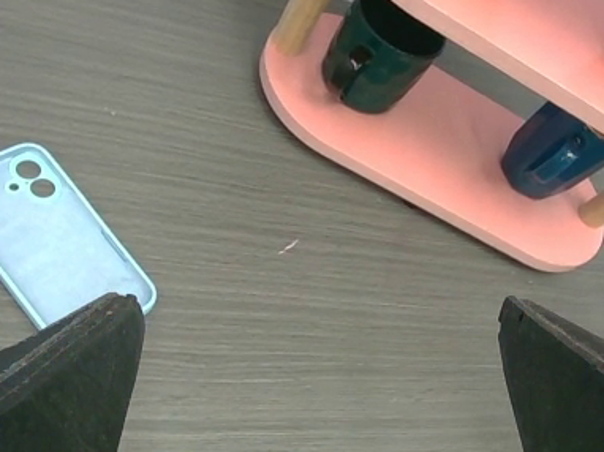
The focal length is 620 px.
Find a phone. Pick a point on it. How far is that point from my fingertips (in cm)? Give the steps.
Where the fingertips would meet: at (319, 313), depth ~ 14.9 cm
Phone: at (13, 201), depth ~ 41.9 cm
Ahead = object depth - fingertip depth = 41.9 - 14.9 = 27.0 cm
Right of the fingertips ~ -21.4 cm
Down from the fingertips ~ -4.3 cm
Total distance = sqrt(ahead**2 + right**2 + down**2) = sqrt(27.0**2 + (-21.4)**2 + (-4.3)**2) = 34.7 cm
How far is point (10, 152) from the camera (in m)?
0.432
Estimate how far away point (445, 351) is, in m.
0.520
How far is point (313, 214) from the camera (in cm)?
53.0
